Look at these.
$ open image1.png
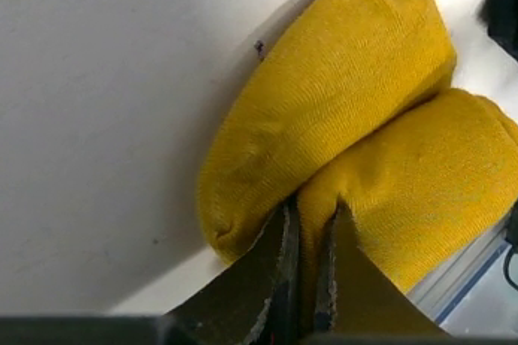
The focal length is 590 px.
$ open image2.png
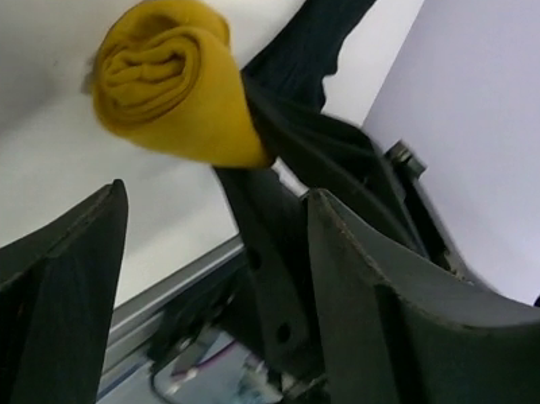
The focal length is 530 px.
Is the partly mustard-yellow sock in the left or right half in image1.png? Right
